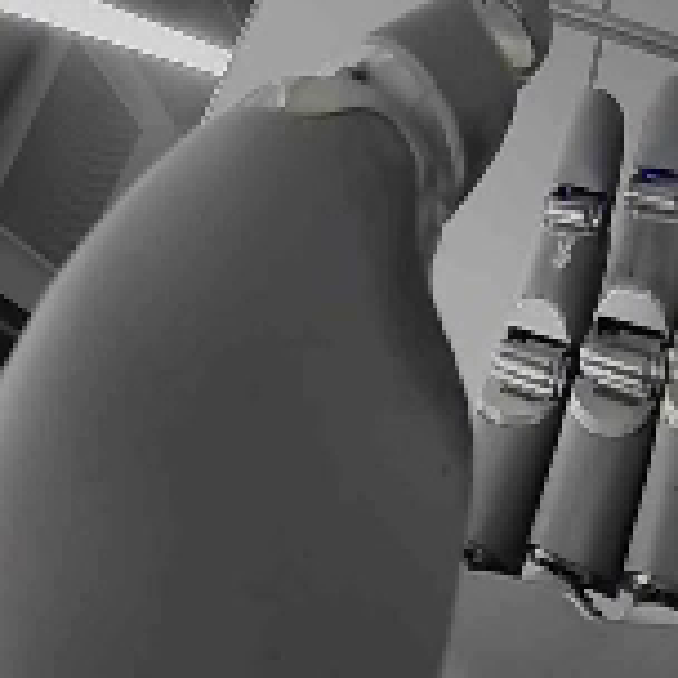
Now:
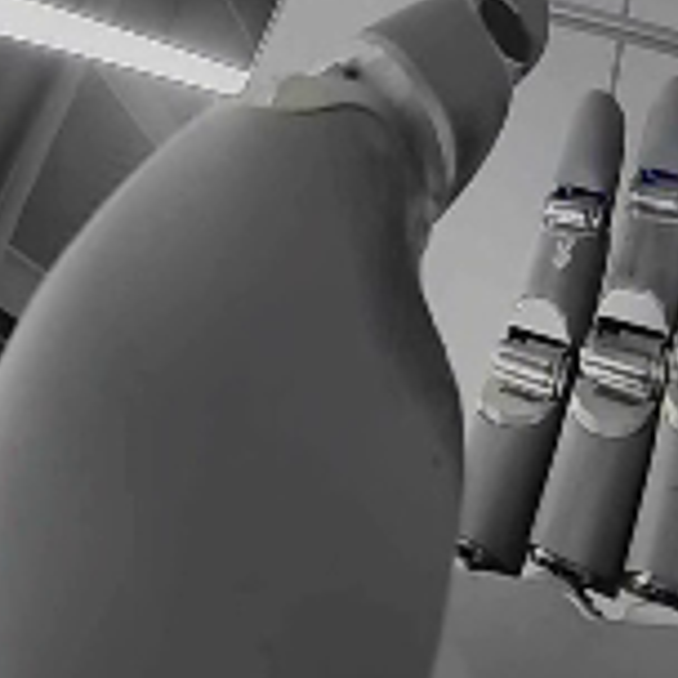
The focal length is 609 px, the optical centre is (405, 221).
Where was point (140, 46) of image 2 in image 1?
[125, 22]
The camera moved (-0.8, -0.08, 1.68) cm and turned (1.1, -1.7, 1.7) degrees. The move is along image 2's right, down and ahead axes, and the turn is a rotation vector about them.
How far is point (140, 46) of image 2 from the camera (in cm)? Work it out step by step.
In image 1: (125, 22)
Lens distortion: too large to triangulate
Depth: about 148.4 cm
